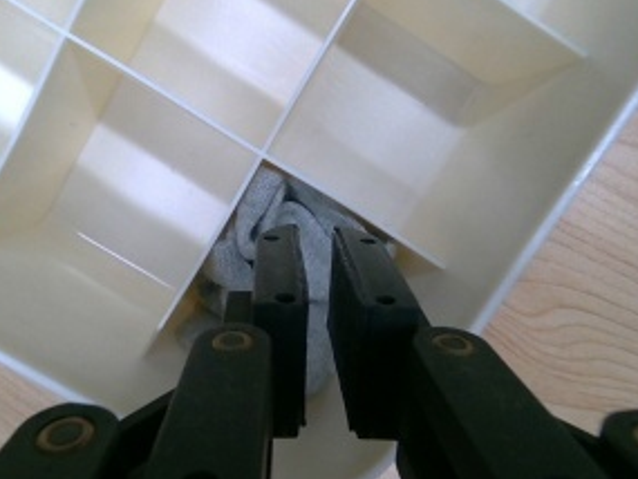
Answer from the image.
Along the camera's viewing axis, the grey cloth at (258, 200) is 16 cm out.
The photo places the point at (218, 48) at a depth of 17 cm.
The z-distance from the camera to the point at (151, 27) is 16 cm.
In camera coordinates, the point at (30, 442) has a depth of 5 cm.
